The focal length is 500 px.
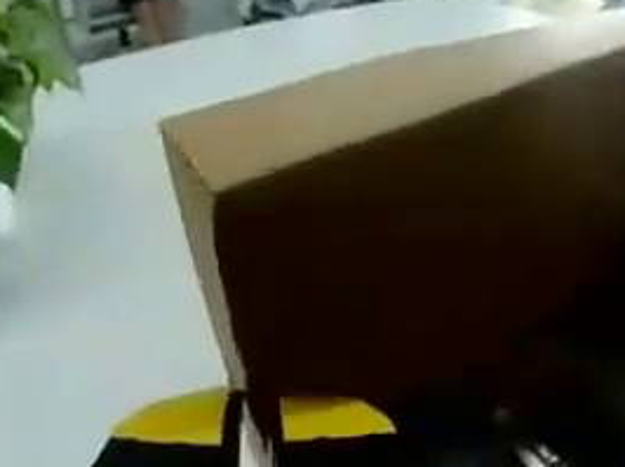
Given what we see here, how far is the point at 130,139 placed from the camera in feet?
2.03

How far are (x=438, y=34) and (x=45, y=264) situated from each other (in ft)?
2.66

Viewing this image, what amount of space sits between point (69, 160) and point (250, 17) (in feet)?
8.54

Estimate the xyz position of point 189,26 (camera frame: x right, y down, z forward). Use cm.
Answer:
(-73.2, -124.0, 274.0)

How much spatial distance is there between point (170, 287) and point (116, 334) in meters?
0.06

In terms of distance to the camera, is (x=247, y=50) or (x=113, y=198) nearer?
(x=113, y=198)

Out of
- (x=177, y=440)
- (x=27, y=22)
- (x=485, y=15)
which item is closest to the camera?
(x=177, y=440)

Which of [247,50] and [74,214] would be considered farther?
[247,50]

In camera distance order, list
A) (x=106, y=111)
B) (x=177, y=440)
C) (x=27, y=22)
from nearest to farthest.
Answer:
(x=177, y=440), (x=27, y=22), (x=106, y=111)

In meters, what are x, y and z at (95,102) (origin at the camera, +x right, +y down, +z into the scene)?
(-0.354, -0.211, 0.736)

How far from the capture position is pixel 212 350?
35.3 centimetres

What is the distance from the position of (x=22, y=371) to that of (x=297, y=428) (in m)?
0.33

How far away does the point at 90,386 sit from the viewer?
0.32 metres

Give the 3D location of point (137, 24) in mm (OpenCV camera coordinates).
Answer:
(-995, -1190, 2539)

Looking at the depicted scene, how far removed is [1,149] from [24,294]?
140 mm

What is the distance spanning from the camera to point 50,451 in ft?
0.92

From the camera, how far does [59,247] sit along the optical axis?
44.8 cm

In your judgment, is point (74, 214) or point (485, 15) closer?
point (74, 214)

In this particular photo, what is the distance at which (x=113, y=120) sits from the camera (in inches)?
26.30

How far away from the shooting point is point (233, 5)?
281.4cm

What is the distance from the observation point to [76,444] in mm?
285

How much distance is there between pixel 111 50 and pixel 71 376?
9.599 ft

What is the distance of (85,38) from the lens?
2.66m
